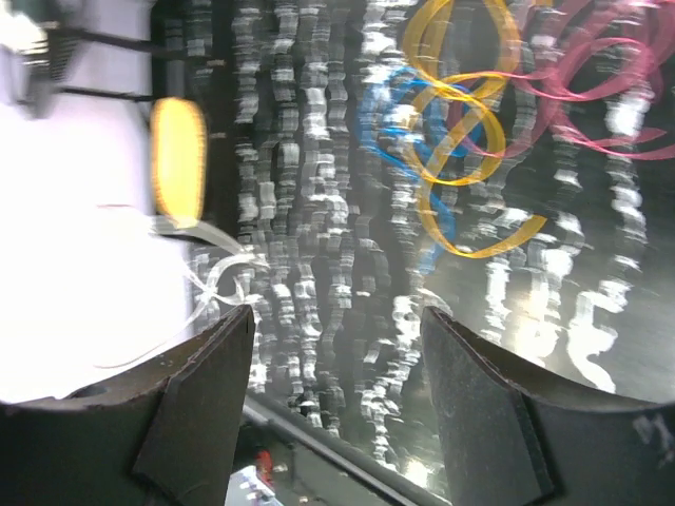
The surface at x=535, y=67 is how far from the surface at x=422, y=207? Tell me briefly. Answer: The distance is about 0.148 m.
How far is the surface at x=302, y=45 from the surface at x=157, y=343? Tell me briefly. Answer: ~0.638 m
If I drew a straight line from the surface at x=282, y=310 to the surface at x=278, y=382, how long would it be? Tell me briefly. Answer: The distance is about 0.112 m.
